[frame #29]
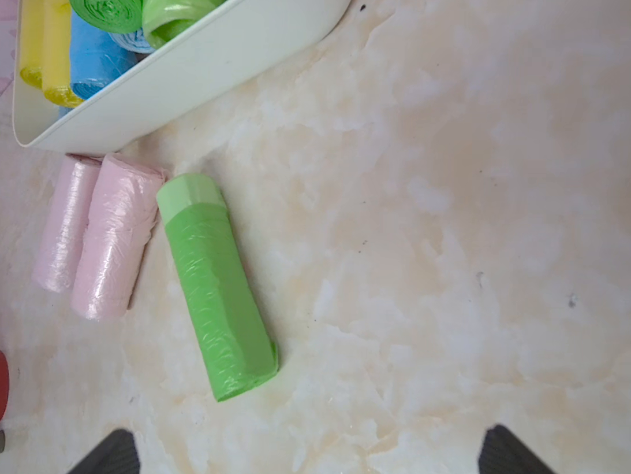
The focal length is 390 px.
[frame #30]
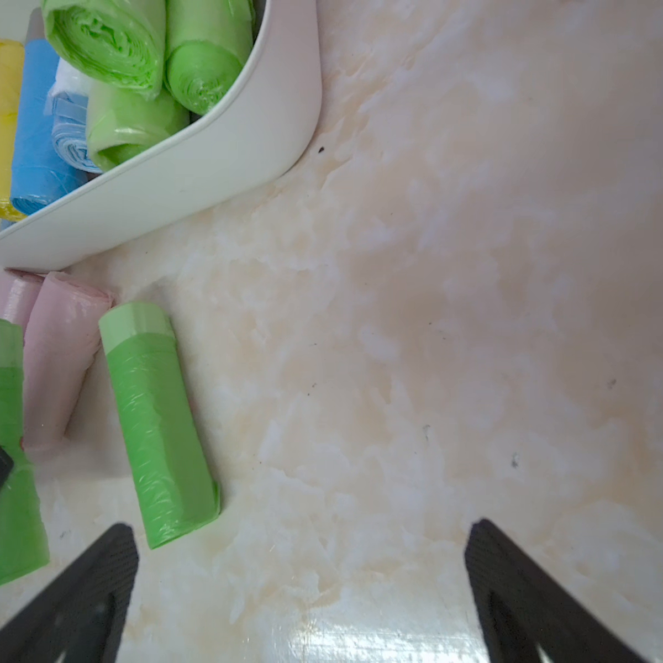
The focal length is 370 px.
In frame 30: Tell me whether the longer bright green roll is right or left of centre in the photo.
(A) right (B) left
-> B
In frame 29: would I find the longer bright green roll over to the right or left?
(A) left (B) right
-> A
